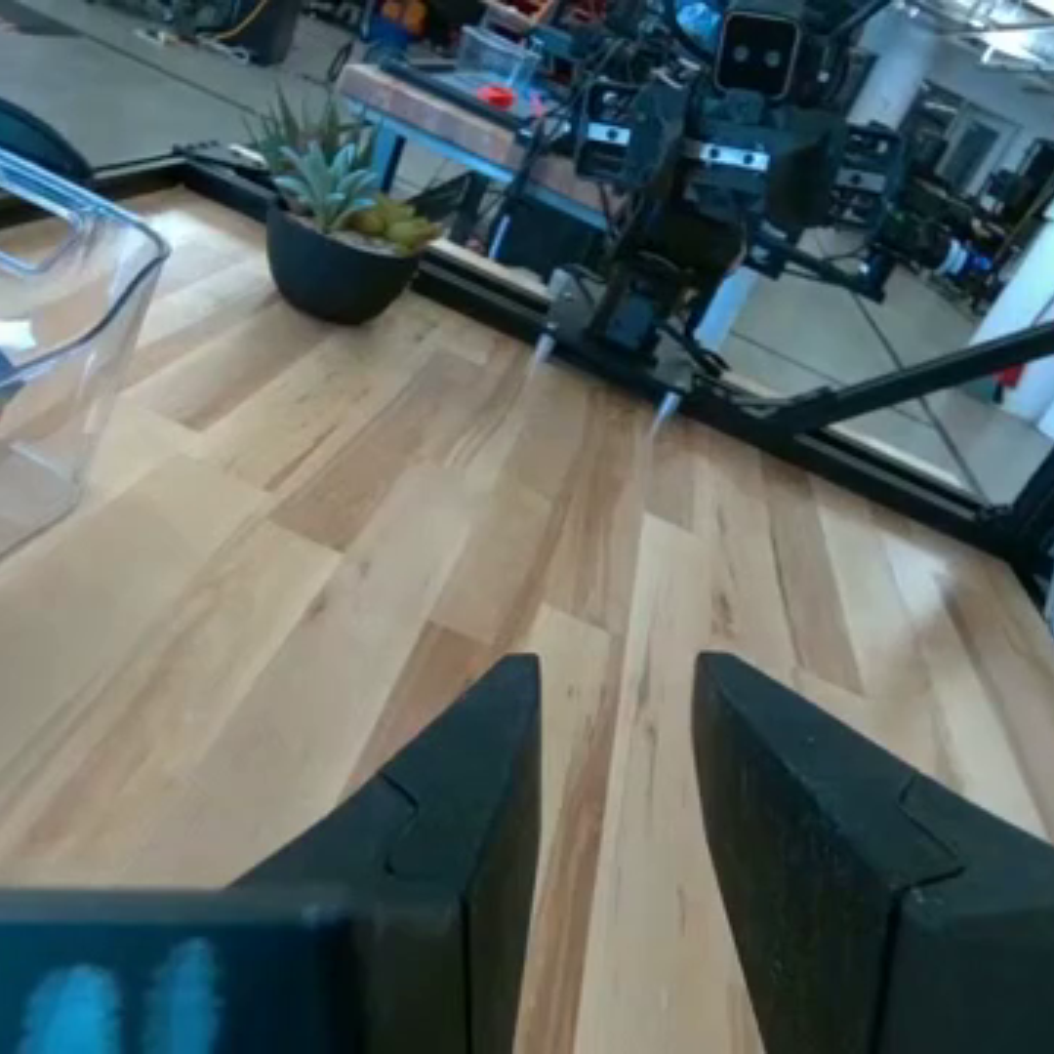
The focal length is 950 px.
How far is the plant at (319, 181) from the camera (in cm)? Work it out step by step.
True size ≈ 5.1 cm
Endpoints: (290, 204), (355, 154)
Size in the image = √((355 - 290)² + (204 - 154)²) = 82 px
Depth = focal length × true size / size in the image = 950 × 5.1 / 82 = 59.1 cm
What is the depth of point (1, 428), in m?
0.36
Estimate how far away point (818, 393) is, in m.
0.77
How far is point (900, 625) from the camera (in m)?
0.59
